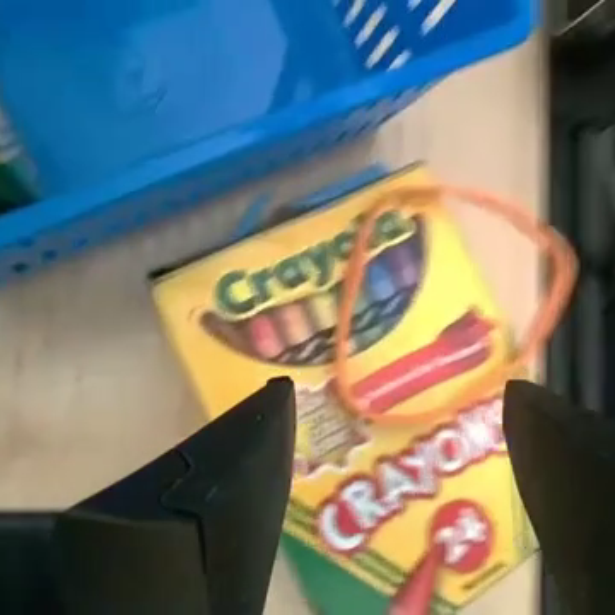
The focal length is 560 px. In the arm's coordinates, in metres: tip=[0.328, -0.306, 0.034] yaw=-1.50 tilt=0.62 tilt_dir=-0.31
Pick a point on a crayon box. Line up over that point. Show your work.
Crayon box: at (407, 530)
Spot straight below the gripper: (378, 412)
Error right in the image ≈ 0.007 m
Error up in the image ≈ -0.026 m
Image right, in the arm's axes = (cos(yaw), sin(yaw)) = (cos(-1.50), sin(-1.50)) = (0.071, -0.997)
Image up, in the arm's axes = (-sin(yaw), cos(yaw)) = (0.997, 0.071)
Move = error right × image right + error up × image up = 0.007 × (0.071, -0.997) + (-0.026) × (0.997, 0.071) = (-0.025, -0.009) m
Target = tip + move = (0.328, -0.306) + (-0.025, -0.009) = (0.303, -0.315) m
Length of the move = √((-0.025)² + (-0.009)²) = 0.027 m
Lined up before the move (within 0.02 m)? 0.027 ≥ 0.02, so no
